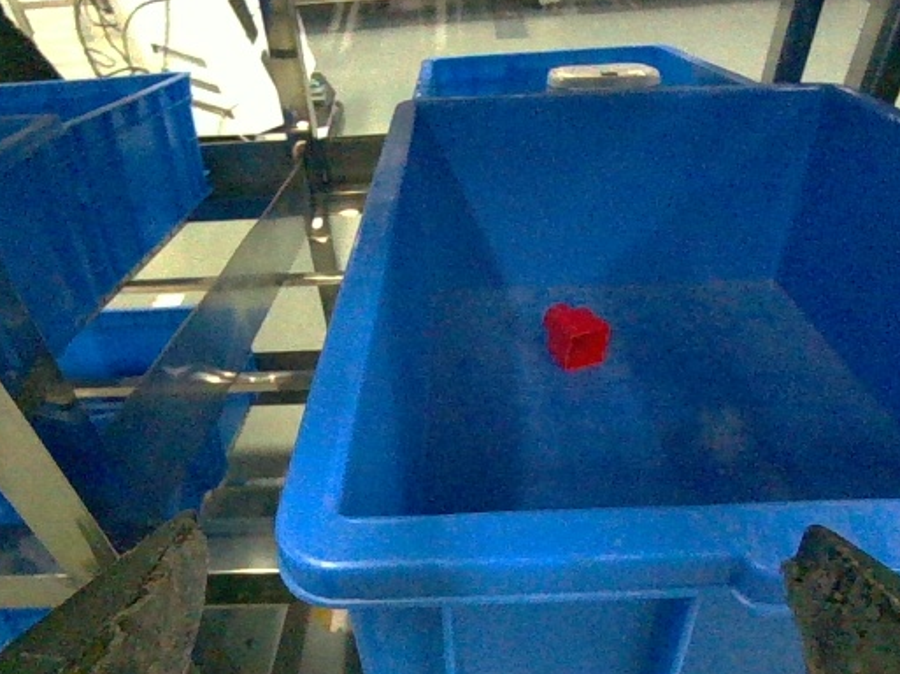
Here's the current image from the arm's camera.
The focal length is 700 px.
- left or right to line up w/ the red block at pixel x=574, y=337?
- Measured against the claw, the red block at pixel x=574, y=337 lies right.
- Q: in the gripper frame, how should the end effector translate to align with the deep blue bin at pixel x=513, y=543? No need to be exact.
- Before approaching the deep blue bin at pixel x=513, y=543, the arm must first move 1 cm right and 5 cm down.
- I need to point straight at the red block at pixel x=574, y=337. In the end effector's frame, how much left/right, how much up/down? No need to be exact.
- In the gripper's frame, pointing the fingers straight at the red block at pixel x=574, y=337 calls for a shift of 9 cm right and 16 cm down.
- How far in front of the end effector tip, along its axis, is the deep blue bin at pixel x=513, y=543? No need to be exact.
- Moving straight along its axis, the tool tip reaches the level of the deep blue bin at pixel x=513, y=543 after 5 cm.
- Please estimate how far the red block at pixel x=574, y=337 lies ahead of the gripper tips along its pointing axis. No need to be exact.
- Counting only the direction the gripper points, the red block at pixel x=574, y=337 is ahead of the jaw tips by 39 cm.
